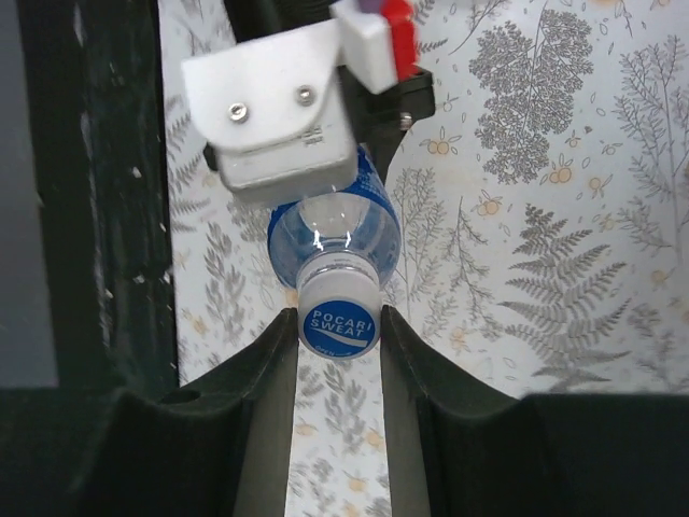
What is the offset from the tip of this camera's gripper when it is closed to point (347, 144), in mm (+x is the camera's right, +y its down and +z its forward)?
(2, -54, -25)

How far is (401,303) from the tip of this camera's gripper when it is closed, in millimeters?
210

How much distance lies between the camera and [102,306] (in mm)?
381

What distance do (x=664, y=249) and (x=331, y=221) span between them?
11.80 inches

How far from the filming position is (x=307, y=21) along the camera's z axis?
169 mm

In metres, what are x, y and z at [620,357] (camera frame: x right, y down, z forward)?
(0.223, 0.076, 0.339)

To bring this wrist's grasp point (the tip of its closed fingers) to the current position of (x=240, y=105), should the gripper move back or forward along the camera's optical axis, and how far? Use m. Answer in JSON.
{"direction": "back", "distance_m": 0.028}

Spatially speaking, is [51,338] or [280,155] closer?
[280,155]

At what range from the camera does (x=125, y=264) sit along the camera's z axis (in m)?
0.38

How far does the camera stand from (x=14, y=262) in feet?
1.27

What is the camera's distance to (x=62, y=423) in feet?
0.11

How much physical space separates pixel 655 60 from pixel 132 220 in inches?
17.21

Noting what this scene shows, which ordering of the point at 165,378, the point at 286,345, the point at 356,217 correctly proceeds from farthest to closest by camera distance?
the point at 165,378, the point at 356,217, the point at 286,345

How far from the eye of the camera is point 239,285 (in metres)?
0.37

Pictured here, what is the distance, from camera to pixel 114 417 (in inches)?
1.30

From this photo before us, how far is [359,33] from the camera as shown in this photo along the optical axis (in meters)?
0.10

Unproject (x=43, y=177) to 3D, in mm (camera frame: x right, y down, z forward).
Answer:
(-269, -77, 374)

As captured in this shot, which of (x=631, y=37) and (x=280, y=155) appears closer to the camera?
(x=280, y=155)

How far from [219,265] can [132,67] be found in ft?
0.60

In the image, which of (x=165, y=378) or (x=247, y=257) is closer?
(x=247, y=257)

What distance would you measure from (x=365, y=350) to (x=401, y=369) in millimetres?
13

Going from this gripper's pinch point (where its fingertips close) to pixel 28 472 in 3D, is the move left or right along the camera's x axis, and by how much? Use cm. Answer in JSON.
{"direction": "left", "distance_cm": 2.2}

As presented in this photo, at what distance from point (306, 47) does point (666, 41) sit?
1.069ft

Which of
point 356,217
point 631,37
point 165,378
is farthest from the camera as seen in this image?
point 165,378

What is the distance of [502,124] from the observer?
0.33 m

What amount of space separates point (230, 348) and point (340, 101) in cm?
29.6

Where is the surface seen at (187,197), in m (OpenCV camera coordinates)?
(-0.134, -0.056, 0.361)
